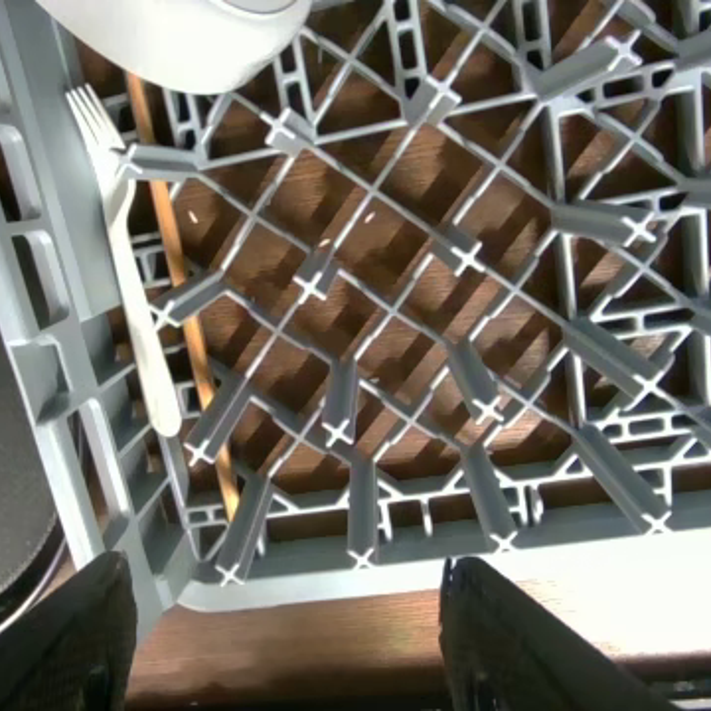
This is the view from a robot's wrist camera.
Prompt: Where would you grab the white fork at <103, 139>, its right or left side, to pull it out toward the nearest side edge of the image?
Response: left

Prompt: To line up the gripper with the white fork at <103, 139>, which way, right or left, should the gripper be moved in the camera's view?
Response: left

